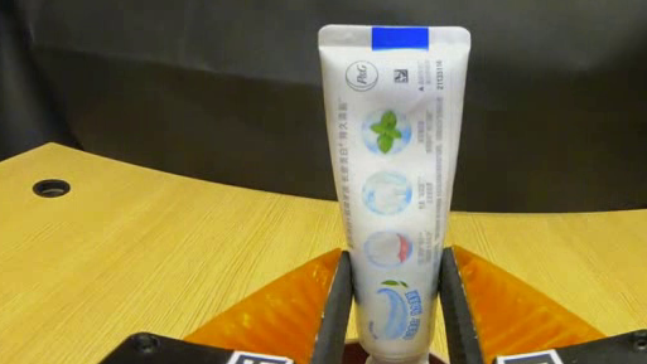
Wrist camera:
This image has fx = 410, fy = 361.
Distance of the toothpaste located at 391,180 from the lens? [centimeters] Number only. 10.9
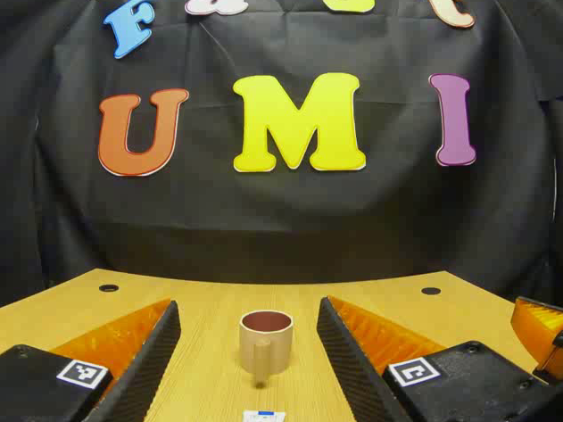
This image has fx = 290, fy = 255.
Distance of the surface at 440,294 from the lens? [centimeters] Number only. 60.8
